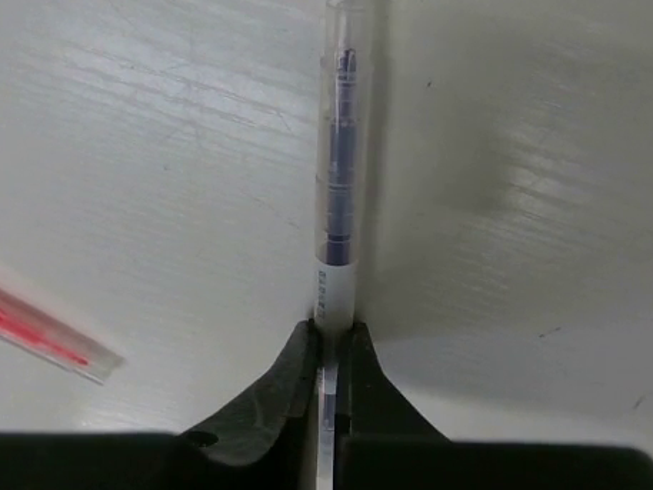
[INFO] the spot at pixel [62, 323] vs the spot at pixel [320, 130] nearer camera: The spot at pixel [320, 130].
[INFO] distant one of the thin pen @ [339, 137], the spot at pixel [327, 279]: The spot at pixel [327, 279].
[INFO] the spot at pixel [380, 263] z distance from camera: 13.2 cm.
